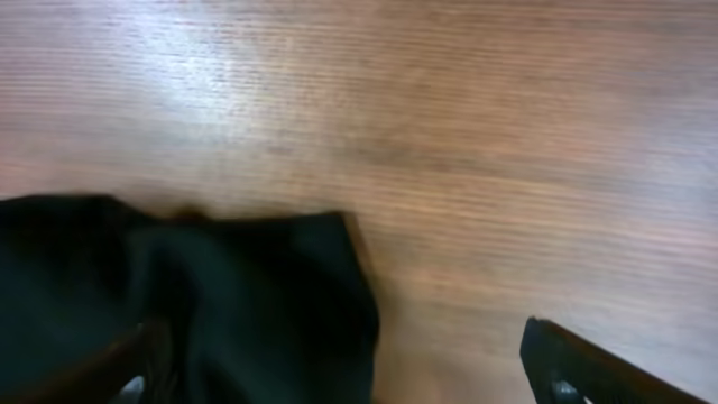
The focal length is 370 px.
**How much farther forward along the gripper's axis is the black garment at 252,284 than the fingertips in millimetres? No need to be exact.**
46 mm in the pointing direction.

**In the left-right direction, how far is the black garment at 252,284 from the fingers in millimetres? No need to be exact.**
I'd say 41 mm left.

